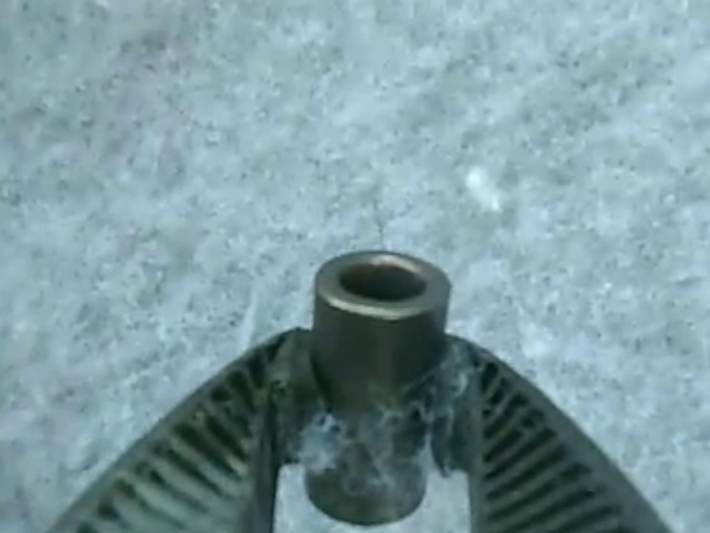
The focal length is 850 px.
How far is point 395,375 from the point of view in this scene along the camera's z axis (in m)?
0.110

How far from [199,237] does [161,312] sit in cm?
1.8

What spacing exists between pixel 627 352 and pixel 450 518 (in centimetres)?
4.5

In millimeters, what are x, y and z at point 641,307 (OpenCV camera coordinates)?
(52, 7, 151)

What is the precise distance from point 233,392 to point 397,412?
0.021m

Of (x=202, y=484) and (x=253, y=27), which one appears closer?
(x=202, y=484)

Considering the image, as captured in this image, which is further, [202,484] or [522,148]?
[522,148]

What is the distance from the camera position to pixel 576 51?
6.14 inches

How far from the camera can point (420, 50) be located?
166 mm

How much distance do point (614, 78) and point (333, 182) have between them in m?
0.058

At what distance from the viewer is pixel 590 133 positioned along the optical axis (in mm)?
155

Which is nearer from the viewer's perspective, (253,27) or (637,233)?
(637,233)

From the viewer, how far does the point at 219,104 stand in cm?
18.0

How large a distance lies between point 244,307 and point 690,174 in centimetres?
9.0

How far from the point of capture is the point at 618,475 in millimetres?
96

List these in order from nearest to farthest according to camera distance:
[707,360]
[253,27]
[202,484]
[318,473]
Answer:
[202,484] < [318,473] < [707,360] < [253,27]

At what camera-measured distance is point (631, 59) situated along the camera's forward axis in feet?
0.501

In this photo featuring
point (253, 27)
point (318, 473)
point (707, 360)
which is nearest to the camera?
point (318, 473)

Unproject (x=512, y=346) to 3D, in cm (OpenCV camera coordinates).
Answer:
(2.9, 1.5, 15.8)

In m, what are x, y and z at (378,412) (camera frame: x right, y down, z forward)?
(0.003, 0.019, 0.112)

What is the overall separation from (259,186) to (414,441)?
77 millimetres

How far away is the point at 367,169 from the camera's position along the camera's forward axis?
0.169 m

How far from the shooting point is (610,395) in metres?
0.152
